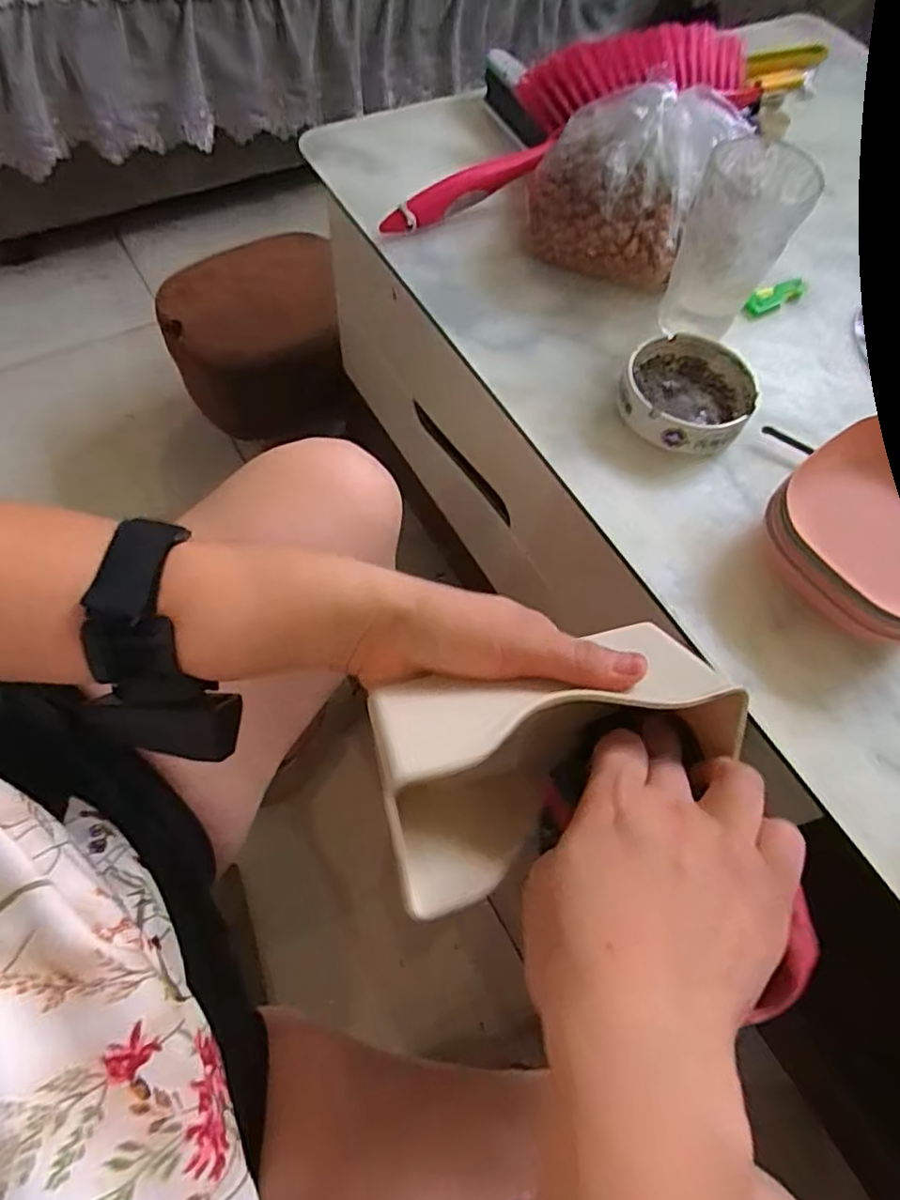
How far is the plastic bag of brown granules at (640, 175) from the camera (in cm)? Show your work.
Endpoints: (698, 86), (591, 278)
Actual size ≈ 18.9 cm
Size in the image = sqrt((698 - 591)^2 + (278 - 86)^2) = 220 px
Focal length ≈ 640 px
Depth = focal length * actual size / size in the image = 640 * 18.9 / 220 = 55.0 cm
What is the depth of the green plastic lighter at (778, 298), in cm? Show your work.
Endpoints: (743, 311), (805, 285)
Actual size ≈ 6.1 cm
Size in the image = sqrt((805 - 743)^2 + (311 - 285)^2) = 67 px
Depth = focal length * actual size / size in the image = 640 * 6.1 / 67 = 58.3 cm
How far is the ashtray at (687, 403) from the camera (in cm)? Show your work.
Endpoints: (617, 395), (758, 395)
Actual size ≈ 10.9 cm
Size in the image = 758 - 617 = 141 px
Depth = focal length * actual size / size in the image = 640 * 10.9 / 141 = 49.5 cm
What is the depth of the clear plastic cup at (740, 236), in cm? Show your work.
Endpoints: (779, 139), (703, 336)
Actual size ≈ 16.4 cm
Size in the image = sqrt((779 - 703)^2 + (336 - 139)^2) = 211 px
Depth = focal length * actual size / size in the image = 640 * 16.4 / 211 = 49.7 cm
